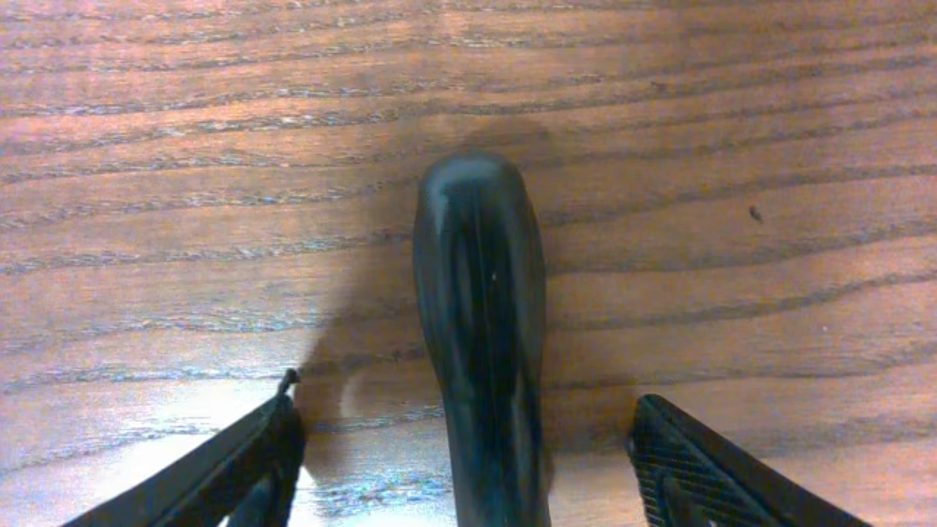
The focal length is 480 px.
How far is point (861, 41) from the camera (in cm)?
9.7
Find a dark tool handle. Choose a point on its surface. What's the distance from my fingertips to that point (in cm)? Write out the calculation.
Where the fingertips would meet: at (463, 435), depth: about 9.5 cm
Dark tool handle: at (476, 234), depth: about 8.0 cm
Ahead = object depth - fingertip depth = 8.0 - 9.5 = -1.5 cm
Right of the fingertips: about 0.2 cm
Down from the fingertips: about -3.9 cm
Straight-line distance = sqrt(ahead^2 + right^2 + down^2) = sqrt((-1.5)^2 + 0.2^2 + (-3.9)^2) = 4.2 cm
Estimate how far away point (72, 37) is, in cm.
9.7
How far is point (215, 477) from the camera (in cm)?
6.6
